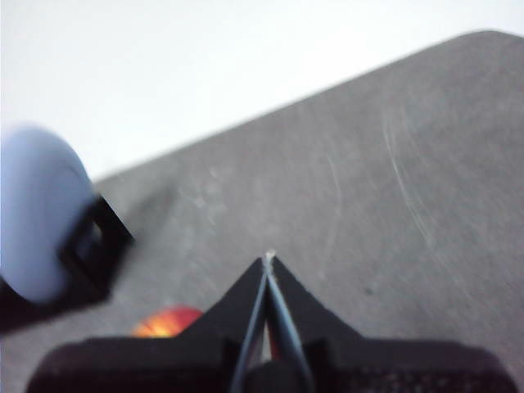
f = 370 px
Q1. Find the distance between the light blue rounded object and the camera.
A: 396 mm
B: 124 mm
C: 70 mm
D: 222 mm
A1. A

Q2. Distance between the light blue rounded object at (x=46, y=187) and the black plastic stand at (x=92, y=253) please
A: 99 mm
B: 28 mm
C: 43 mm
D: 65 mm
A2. A

